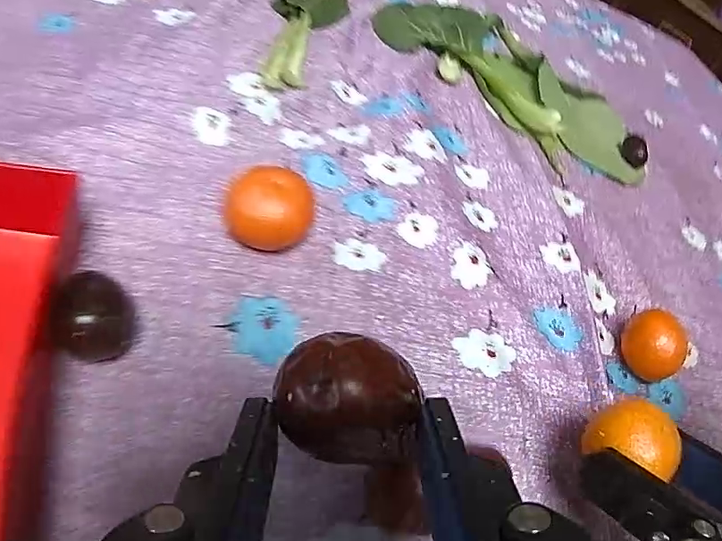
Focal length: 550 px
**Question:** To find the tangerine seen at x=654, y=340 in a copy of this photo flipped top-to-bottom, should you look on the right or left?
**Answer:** Right

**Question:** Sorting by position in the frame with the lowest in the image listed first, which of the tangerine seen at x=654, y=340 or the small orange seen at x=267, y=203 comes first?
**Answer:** The tangerine

